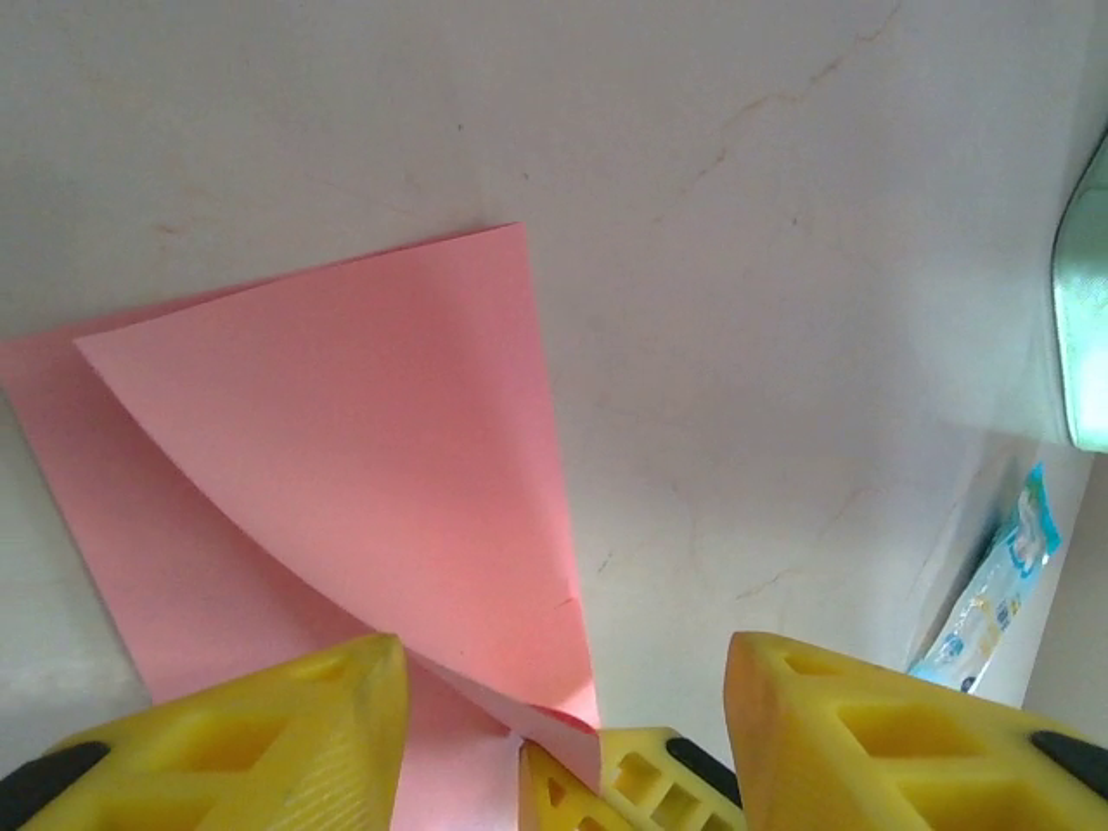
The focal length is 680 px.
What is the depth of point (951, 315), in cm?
31.7
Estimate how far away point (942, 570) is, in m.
0.38
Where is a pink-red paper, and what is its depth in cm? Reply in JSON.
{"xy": [289, 463], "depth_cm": 13.1}
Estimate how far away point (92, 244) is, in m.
0.10
